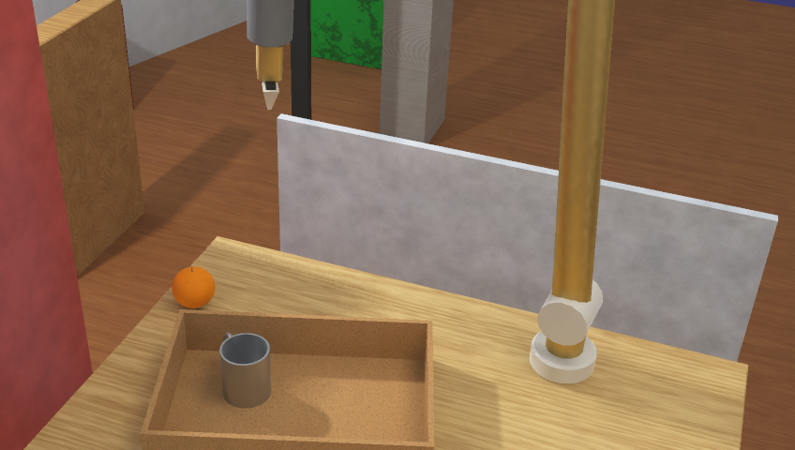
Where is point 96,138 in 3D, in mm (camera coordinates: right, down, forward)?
(-925, -266, 3164)

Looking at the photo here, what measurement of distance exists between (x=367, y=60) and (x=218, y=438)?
3423mm

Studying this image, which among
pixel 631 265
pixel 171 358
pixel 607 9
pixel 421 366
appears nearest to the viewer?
pixel 607 9

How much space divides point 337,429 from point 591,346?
1.354 ft

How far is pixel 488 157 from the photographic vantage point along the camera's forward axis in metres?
1.917

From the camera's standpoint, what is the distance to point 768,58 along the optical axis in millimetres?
4881

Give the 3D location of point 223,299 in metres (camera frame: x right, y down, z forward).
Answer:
(-0.285, 0.122, 1.692)

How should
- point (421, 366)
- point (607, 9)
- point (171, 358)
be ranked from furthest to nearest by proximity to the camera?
1. point (421, 366)
2. point (171, 358)
3. point (607, 9)

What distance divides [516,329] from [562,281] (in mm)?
202

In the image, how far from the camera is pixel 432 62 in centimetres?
384.3

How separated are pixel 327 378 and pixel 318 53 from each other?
329.6 cm

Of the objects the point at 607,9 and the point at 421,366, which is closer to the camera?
the point at 607,9

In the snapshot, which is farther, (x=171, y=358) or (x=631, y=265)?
(x=631, y=265)

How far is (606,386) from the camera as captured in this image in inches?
61.10

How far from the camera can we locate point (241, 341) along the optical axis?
1.495 meters

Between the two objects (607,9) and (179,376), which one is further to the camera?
(179,376)

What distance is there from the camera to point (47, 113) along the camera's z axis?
1834 mm

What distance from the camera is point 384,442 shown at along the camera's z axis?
4.374 feet

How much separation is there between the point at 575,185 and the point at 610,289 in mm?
616

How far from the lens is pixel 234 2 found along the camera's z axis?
4.898 m

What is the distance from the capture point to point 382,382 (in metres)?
1.536

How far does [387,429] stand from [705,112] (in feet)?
10.841

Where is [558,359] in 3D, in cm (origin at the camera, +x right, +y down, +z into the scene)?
(24.1, 20.2, 154.6)
